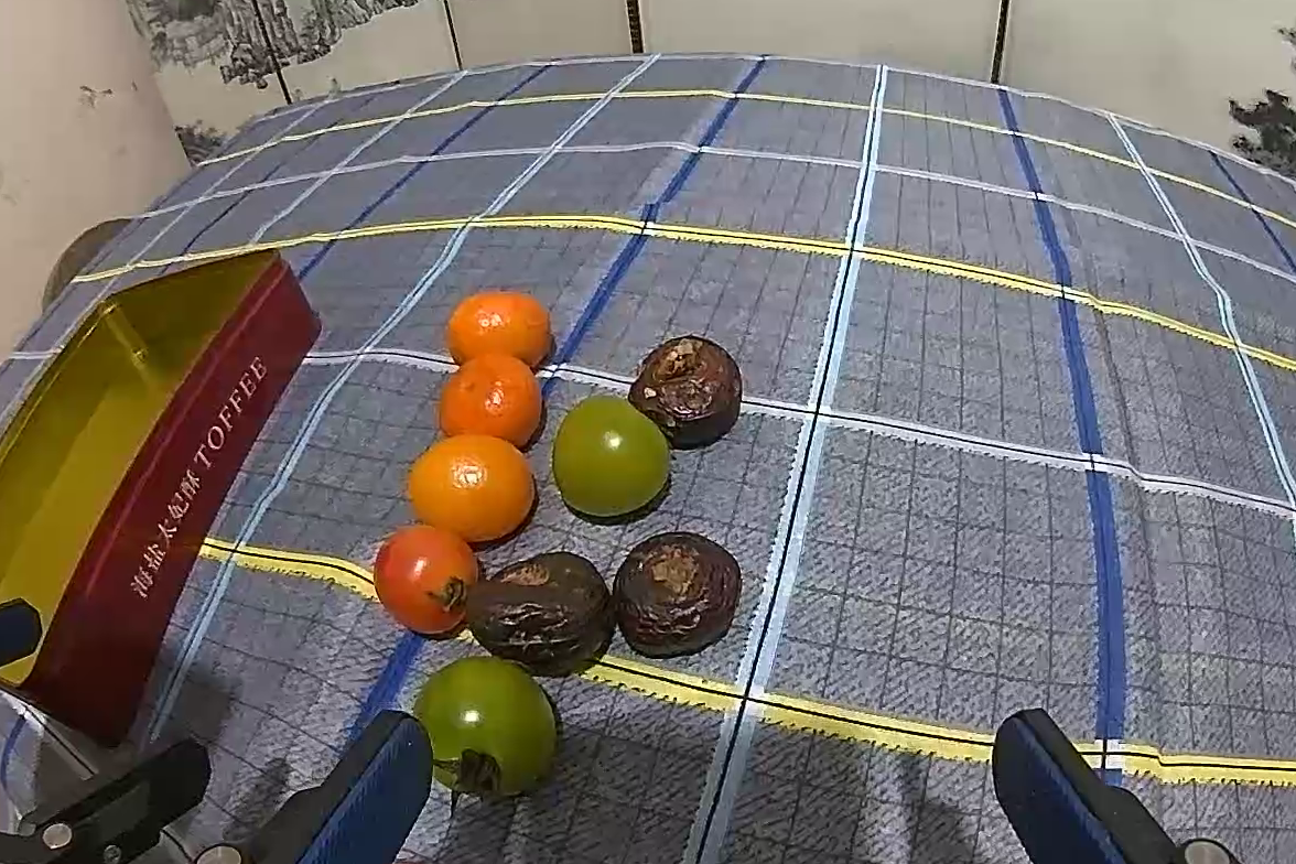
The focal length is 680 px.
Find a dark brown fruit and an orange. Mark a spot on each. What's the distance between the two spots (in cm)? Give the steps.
Dark brown fruit: at (677, 585), depth ≈ 17.7 cm
Orange: at (470, 485), depth ≈ 19.3 cm
Offset across the image ≈ 6.8 cm
Depth offset = 19.3 - 17.7 = 1.6 cm
Total distance = √(offset across the image² + depth offset²) = √(6.8² + 1.6²) = 7.0 cm
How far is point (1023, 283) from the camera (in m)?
0.28
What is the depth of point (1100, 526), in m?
0.20
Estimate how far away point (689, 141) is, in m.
0.39
